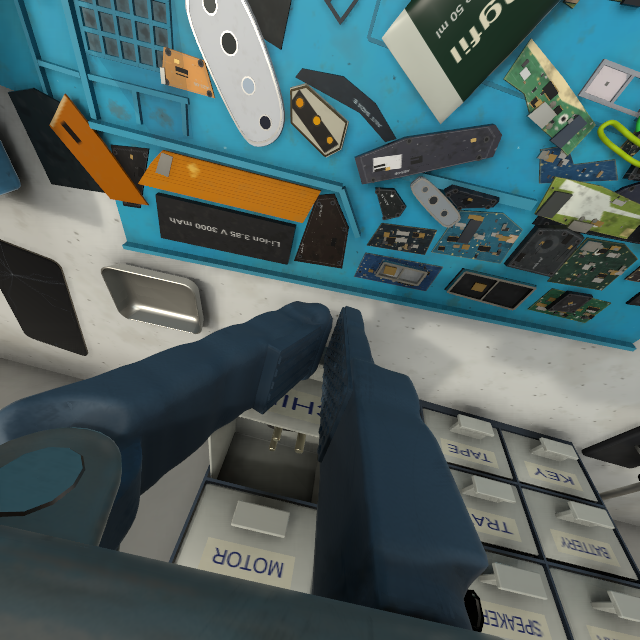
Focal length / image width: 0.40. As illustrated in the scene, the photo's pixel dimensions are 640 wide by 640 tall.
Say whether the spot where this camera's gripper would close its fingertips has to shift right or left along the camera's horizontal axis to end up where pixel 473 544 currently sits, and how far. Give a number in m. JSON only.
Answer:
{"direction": "right", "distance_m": 0.019}

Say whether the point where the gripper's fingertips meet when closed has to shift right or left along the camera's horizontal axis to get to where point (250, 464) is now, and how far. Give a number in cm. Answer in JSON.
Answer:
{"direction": "left", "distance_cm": 7.1}

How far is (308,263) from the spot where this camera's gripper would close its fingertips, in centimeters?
8.1

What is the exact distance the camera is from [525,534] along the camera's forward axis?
0.237 m

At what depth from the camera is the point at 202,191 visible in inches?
7.10

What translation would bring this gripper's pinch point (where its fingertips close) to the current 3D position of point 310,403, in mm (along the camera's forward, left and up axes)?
(7, 11, -40)

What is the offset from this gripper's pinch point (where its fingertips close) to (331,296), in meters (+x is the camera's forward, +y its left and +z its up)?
(0.085, -0.003, 0.026)

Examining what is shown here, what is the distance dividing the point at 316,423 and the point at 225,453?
14.9 centimetres

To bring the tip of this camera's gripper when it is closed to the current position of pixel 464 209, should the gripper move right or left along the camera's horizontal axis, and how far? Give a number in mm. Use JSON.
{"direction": "right", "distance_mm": 81}

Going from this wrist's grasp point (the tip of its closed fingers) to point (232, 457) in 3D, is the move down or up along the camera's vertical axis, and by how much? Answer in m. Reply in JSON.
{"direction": "down", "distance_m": 0.122}

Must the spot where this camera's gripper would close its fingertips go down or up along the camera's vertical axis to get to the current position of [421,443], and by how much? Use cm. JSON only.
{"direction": "down", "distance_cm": 2.2}

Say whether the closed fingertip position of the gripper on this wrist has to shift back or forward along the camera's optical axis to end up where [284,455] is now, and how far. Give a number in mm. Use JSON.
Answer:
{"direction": "forward", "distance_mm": 124}

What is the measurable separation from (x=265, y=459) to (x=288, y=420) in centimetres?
14.9

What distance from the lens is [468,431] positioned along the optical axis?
0.931 feet

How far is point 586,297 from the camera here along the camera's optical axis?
0.188m

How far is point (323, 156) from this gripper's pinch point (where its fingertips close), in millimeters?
101

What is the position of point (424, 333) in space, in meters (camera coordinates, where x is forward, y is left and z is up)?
(0.241, -0.092, -0.012)

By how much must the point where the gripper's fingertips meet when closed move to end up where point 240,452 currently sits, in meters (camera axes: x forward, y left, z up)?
(0.116, 0.081, -0.119)

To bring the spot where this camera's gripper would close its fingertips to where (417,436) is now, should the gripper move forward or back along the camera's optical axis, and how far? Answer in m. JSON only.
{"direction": "back", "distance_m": 0.080}

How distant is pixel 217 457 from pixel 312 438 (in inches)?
3.37
